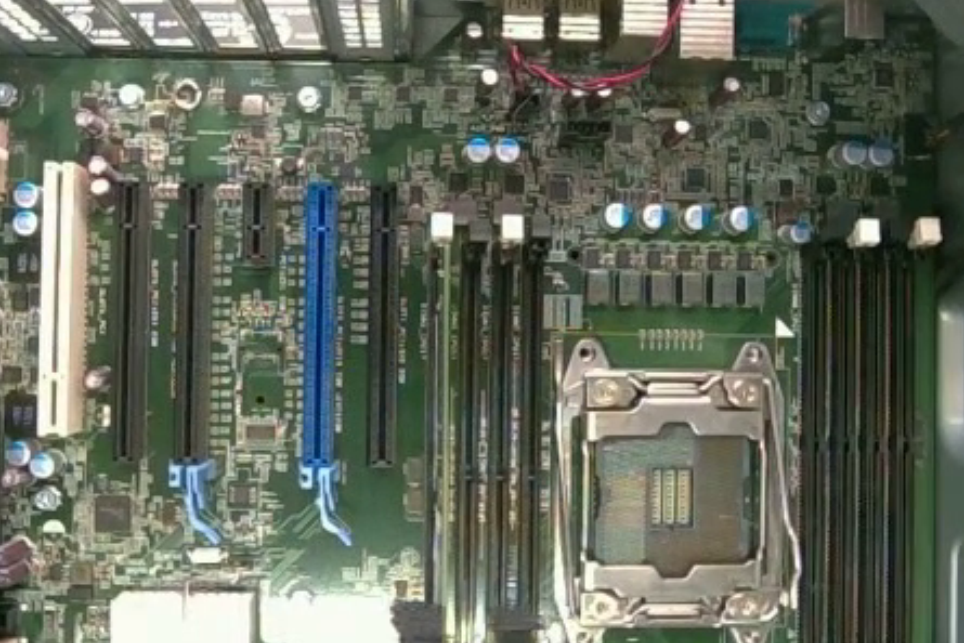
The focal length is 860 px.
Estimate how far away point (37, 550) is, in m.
0.277
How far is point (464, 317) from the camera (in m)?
0.282
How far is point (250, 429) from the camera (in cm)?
28.0
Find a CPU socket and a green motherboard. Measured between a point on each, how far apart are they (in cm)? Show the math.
CPU socket: pixel (672, 496), depth ≈ 28.1 cm
Green motherboard: pixel (432, 232), depth ≈ 26.6 cm
Gap in the image plane ≈ 11.7 cm
Depth gap = 28.1 - 26.6 = 1.5 cm
Distance = √(gap in the image plane² + depth gap²) = √(11.7² + 1.5²) = 11.8 cm
